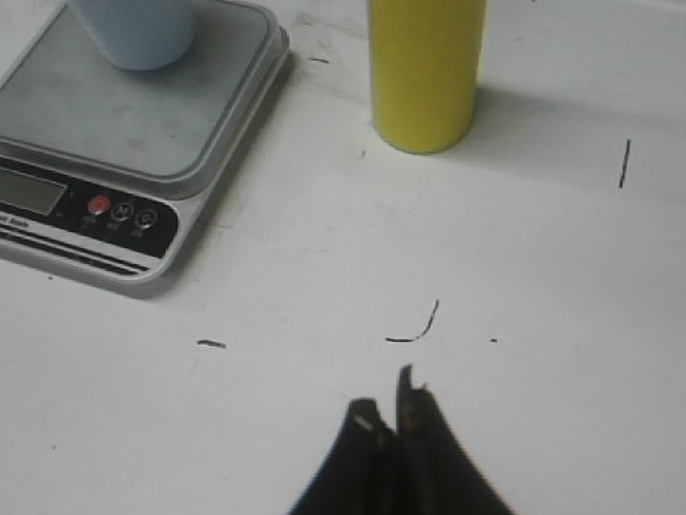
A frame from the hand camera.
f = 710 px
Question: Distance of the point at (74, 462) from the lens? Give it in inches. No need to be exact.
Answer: 14 in

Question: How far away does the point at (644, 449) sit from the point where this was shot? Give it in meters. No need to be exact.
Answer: 0.33 m

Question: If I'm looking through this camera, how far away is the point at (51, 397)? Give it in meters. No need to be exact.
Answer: 0.37 m

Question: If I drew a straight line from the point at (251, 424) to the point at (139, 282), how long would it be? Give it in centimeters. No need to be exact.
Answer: 10 cm

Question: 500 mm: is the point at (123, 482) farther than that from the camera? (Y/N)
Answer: N

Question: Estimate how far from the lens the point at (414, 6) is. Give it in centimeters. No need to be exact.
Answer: 34 cm

